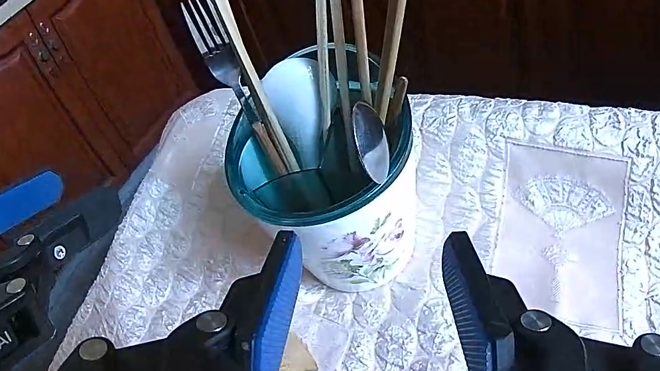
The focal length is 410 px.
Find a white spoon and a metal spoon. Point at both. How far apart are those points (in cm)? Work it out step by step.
White spoon: at (294, 93), depth ≈ 27.5 cm
Metal spoon: at (370, 134), depth ≈ 20.1 cm
Gap across the image ≈ 5.8 cm
Depth gap = 27.5 - 20.1 = 7.4 cm
Total distance = sqrt(gap across the image^2 + depth gap^2) = sqrt(5.8^2 + 7.4^2) = 9.4 cm
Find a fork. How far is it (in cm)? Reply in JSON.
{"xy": [215, 53], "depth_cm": 25.0}
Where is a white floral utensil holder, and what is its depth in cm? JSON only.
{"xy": [354, 220], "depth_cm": 21.6}
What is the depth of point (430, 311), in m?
0.267
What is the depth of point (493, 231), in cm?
29.5
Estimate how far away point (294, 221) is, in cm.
21.4
